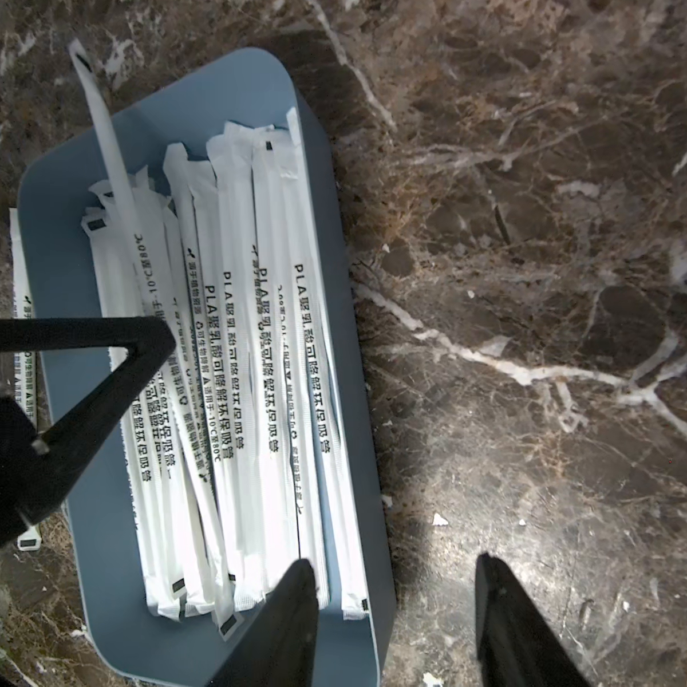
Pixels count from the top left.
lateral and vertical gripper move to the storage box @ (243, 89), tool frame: 2.7 inches to the left / 4.3 inches up
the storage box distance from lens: 6.9 inches
